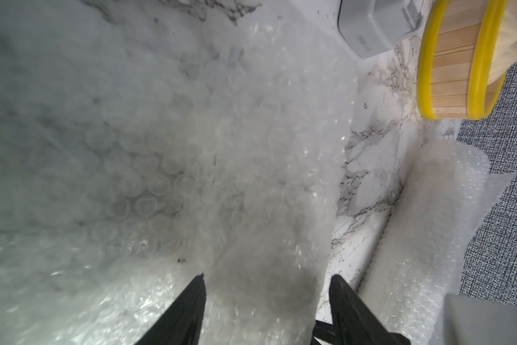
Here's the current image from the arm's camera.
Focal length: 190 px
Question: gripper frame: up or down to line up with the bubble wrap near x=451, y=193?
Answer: Down.

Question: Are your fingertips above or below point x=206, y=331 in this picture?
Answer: Above.

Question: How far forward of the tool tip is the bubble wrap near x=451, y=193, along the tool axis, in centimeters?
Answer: 15.3 cm.

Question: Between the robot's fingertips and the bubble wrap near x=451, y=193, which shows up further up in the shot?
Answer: The bubble wrap near x=451, y=193.

